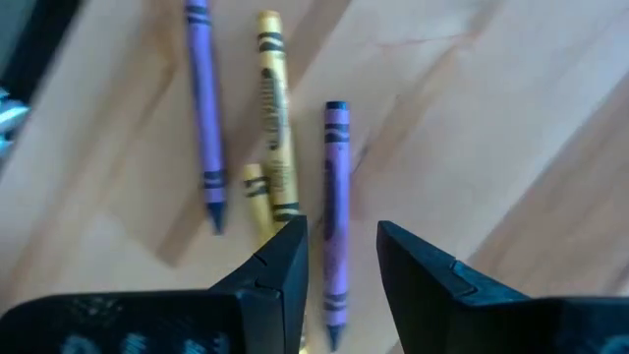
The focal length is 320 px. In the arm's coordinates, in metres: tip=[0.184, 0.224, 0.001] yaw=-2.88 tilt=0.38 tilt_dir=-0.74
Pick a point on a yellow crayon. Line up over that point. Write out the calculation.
Yellow crayon: pixel (273, 117)
Spot straight below the gripper: (354, 227)
Error right in the picture ≈ -0.030 m
Error up in the picture ≈ 0.040 m
Picture right, in the arm's axes = (cos(yaw), sin(yaw)) = (cos(-2.88), sin(-2.88)) = (-0.966, -0.259)
Picture up, in the arm's axes = (-sin(yaw), cos(yaw)) = (0.259, -0.966)
Move = error right × picture right + error up × picture up = -0.030 × (-0.966, -0.259) + 0.040 × (0.259, -0.966) = (0.039, -0.031) m
Goal = tip + move = (0.184, 0.224) + (0.039, -0.031) = (0.223, 0.193) m
Distance to move = √(0.039² + (-0.031)²) = 0.050 m
Already lined up (within 0.02 m)? 0.050 ≥ 0.02, so no
